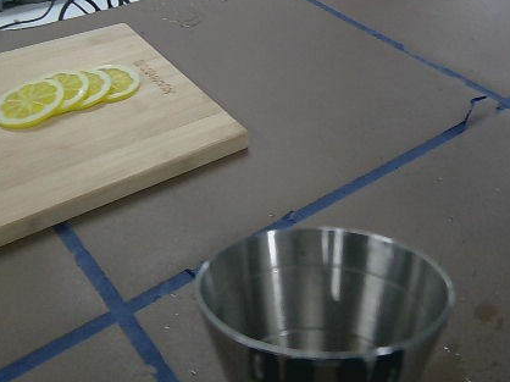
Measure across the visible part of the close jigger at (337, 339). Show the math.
Actual size ≈ 4.0 cm
Opposite edges: (212, 339), (436, 339)
Size in pixels = 436 − 212 = 224 px
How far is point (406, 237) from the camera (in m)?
0.394
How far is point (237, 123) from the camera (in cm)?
46.7
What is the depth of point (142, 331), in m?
0.329
